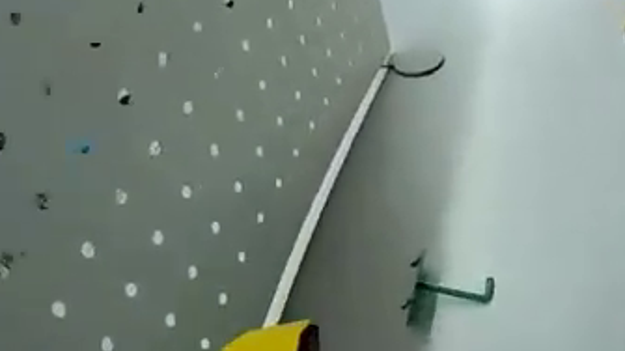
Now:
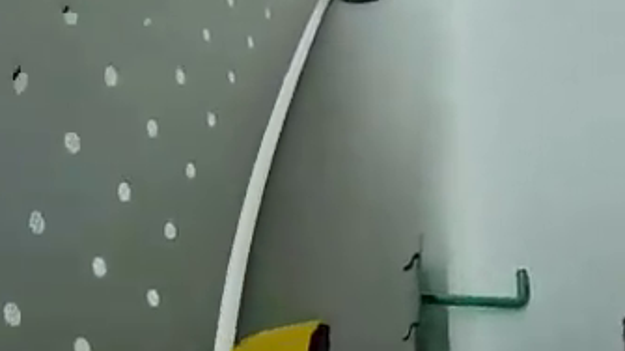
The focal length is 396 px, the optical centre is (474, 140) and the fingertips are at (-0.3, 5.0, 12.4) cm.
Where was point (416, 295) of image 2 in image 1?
[415, 282]
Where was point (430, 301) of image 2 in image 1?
[423, 287]
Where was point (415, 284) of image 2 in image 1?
[416, 275]
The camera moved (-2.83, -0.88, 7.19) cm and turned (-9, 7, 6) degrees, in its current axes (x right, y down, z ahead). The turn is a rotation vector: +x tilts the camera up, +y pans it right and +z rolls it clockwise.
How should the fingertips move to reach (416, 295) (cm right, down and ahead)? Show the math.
Match in image 1: (415, 282)
Lens distortion: small
With the camera's turn undone = (415, 282) rotated by (9, -7, -6) degrees = (380, 225)
Disparity in y = 225 − 295 = -70 px
Pixels from centre = 225 − 140 = 85 px
Depth = (focal length × move down − pixels from centre × move ahead) ÷ disparity = (396 × (-0.88) − 85 × 7.19) ÷ (-70) = (-348.48 − 611.15) ÷ (-70) = -959.63 ÷ (-70) = 13.7 cm
Right of the camera ≈ -2.1 cm
Down from the camera ≈ 5.7 cm
From the fingertips = (right, down, depth) − fingertips = (-2.1, 5.7, 13.7) − (-0.3, 5.0, 12.4) = (-1.8, 0.7, 1.3) cm
Between the fingers? maybe
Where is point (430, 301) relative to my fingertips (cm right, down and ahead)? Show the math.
Match in image 1: (423, 287)
Lens distortion: small
With the camera's turn undone = (423, 287) rotated by (9, -7, -6) degrees = (389, 229)
Disparity in y = 229 − 301 = -72 px
Pixels from centre = 229 − 140 = 89 px
Depth = (focal length × move down − pixels from centre × move ahead) ÷ disparity = (396 × (-0.88) − 89 × 7.19) ÷ (-72) = (-348.48 − 639.91) ÷ (-72) = -988.39 ÷ (-72) = 13.7 cm
Right of the camera ≈ -1.6 cm
Down from the camera ≈ 5.9 cm
From the fingertips = (right, down, depth) − fingertips = (-1.6, 5.9, 13.7) − (-0.3, 5.0, 12.4) = (-1.3, 0.9, 1.3) cm
Between the fingers? maybe
